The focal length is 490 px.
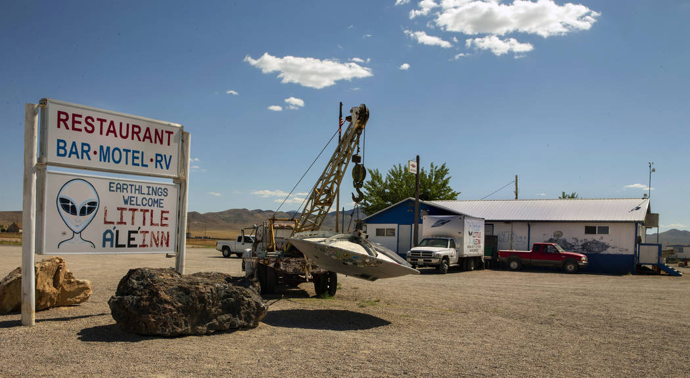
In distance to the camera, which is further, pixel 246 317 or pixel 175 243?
pixel 175 243

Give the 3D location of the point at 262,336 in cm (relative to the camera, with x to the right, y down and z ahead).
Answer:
(-129, 231, 765)

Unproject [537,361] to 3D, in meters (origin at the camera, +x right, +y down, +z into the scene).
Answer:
(2.61, 2.34, 6.64)

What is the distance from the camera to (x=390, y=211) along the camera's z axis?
33.9 meters

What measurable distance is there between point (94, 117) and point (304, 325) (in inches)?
210

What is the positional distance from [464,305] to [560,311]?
2.18 metres

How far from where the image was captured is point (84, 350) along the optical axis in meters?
6.48

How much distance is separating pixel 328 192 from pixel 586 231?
1940 cm

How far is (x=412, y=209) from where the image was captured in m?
32.8

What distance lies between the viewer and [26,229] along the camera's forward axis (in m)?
7.99

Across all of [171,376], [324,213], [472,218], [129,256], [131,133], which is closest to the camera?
[171,376]

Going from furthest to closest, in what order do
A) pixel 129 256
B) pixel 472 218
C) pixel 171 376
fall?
1. pixel 129 256
2. pixel 472 218
3. pixel 171 376

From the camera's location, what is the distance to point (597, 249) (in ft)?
95.7

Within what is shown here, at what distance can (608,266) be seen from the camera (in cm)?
2852

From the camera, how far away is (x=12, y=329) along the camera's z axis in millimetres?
7691

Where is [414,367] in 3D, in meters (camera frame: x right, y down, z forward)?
(0.89, 2.26, 6.21)

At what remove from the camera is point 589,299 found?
45.5 ft

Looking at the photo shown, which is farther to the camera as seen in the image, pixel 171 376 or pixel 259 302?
pixel 259 302

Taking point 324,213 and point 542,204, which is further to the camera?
point 542,204

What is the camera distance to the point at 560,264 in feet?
89.1

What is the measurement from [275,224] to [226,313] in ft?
24.0

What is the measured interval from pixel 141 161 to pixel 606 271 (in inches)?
1085

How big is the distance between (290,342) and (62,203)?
15.7 feet
